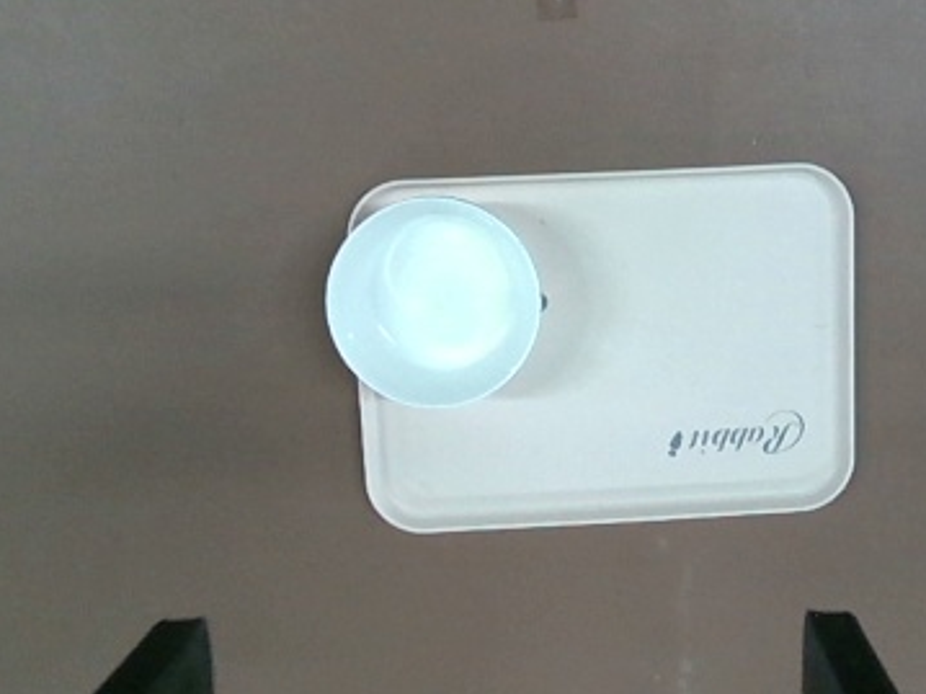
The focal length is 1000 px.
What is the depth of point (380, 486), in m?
0.62
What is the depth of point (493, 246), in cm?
58.3
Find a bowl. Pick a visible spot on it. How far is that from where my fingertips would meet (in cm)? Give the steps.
Where the fingertips would meet: pixel (512, 634), depth ≈ 16.4 cm
Bowl: pixel (432, 285), depth ≈ 59.2 cm
Ahead = object depth − fingertip depth = 59.2 − 16.4 = 42.8 cm
Right of the fingertips ≈ -7.4 cm
Down from the fingertips ≈ -4.5 cm
Distance = √(ahead² + right² + down²) = √(42.8² + (-7.4)² + (-4.5)²) = 43.7 cm
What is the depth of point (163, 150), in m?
0.59
